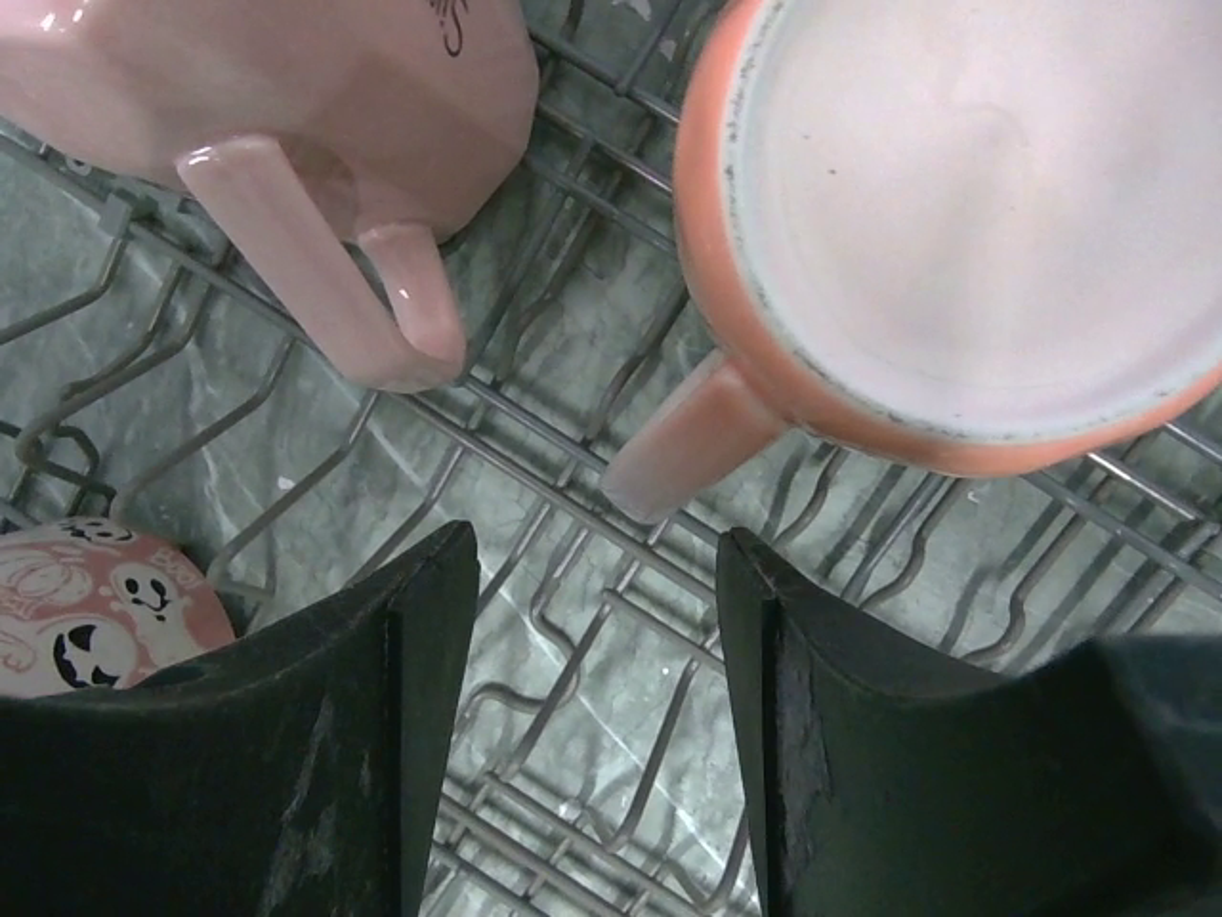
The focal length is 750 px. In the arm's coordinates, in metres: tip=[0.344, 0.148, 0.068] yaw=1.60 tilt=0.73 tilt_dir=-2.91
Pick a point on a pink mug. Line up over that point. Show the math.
Pink mug: at (287, 96)
Going straight down, the gripper lands at: (618, 525)
Gap right in the picture: about -0.040 m
Gap up in the picture: about 0.074 m
Picture right, in the arm's axes = (cos(yaw), sin(yaw)) = (cos(1.60), sin(1.60)) = (-0.029, 1.000)
Picture up, in the arm's axes = (-sin(yaw), cos(yaw)) = (-1.000, -0.029)
Move = gap right * picture right + gap up * picture up = -0.040 * (-0.029, 1.000) + 0.074 * (-1.000, -0.029) = (-0.073, -0.042) m
New position = tip + move = (0.344, 0.148) + (-0.073, -0.042) = (0.271, 0.106) m
Distance to move = sqrt((-0.073)^2 + (-0.042)^2) = 0.084 m
Lined up before the move (within 0.02 m)? 0.084 >= 0.02, so no
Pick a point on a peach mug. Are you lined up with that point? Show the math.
Peach mug: at (972, 230)
Going straight down, the gripper lands at: (618, 525)
Gap right in the picture: about 0.054 m
Gap up in the picture: about 0.053 m
Picture right, in the arm's axes = (cos(yaw), sin(yaw)) = (cos(1.60), sin(1.60)) = (-0.029, 1.000)
Picture up, in the arm's axes = (-sin(yaw), cos(yaw)) = (-1.000, -0.029)
Move = gap right * picture right + gap up * picture up = 0.054 * (-0.029, 1.000) + 0.053 * (-1.000, -0.029) = (-0.055, 0.052) m
New position = tip + move = (0.344, 0.148) + (-0.055, 0.052) = (0.289, 0.200) m
Distance to move = sqrt((-0.055)^2 + 0.052^2) = 0.076 m
Lined up (within 0.02 m)? 0.076 >= 0.02, so no
